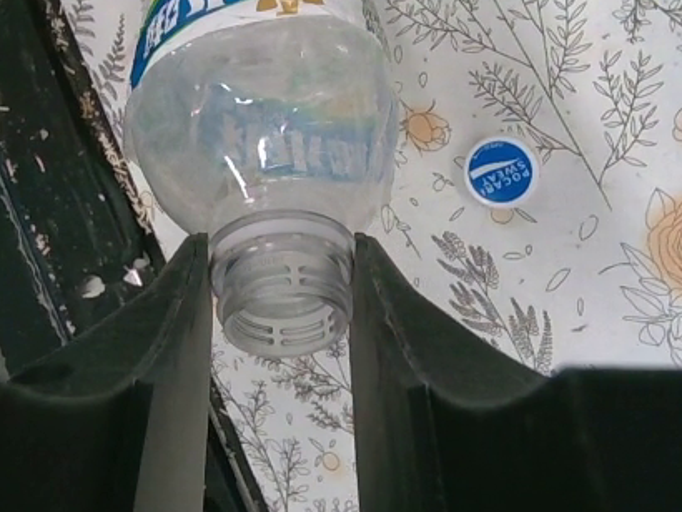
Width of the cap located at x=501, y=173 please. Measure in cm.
2.8 cm

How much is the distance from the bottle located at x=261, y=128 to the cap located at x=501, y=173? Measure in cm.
14.9 cm

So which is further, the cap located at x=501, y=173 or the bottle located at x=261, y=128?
the cap

